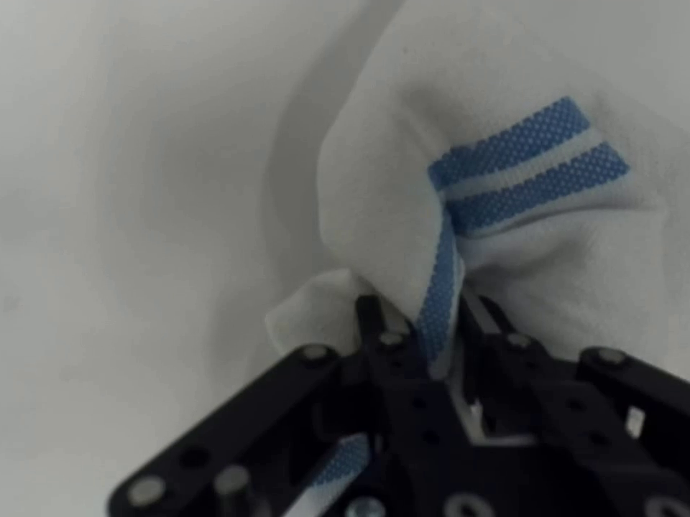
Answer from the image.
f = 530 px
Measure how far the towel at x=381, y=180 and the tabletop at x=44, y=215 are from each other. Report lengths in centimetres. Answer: around 11.6 centimetres
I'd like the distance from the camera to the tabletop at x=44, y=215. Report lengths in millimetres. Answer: around 179 millimetres
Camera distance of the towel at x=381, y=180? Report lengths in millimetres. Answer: around 159 millimetres
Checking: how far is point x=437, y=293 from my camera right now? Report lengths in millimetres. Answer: around 152 millimetres
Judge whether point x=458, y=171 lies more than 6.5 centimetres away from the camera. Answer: yes
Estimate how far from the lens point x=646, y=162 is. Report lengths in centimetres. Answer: around 16.6 centimetres
